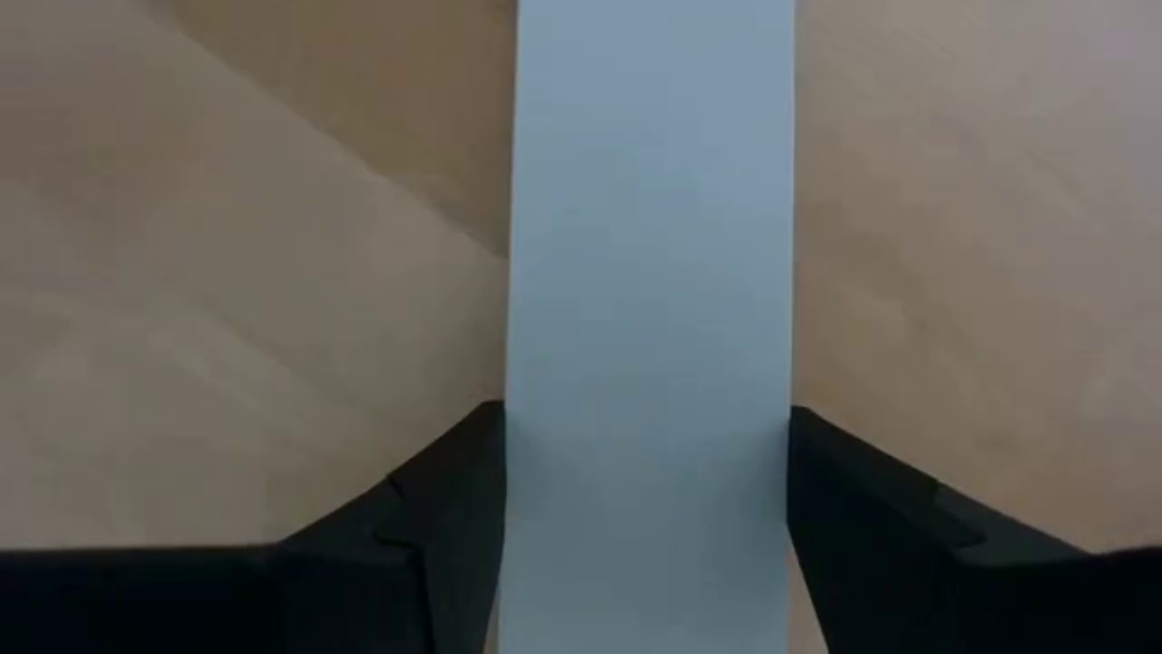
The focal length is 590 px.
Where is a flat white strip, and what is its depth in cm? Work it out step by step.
Location: (654, 218)
Edges: (509, 325), (790, 329)
Span in the image = √((790 - 509)² + (329 - 325)²) = 281 px
Physical span ≈ 4.9 cm
Distance = focal length · physical span / span in the image = 590 · 4.9 / 281 = 10.3 cm
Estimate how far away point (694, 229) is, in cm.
10.2
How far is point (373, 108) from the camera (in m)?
0.13
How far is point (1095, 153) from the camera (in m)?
0.14
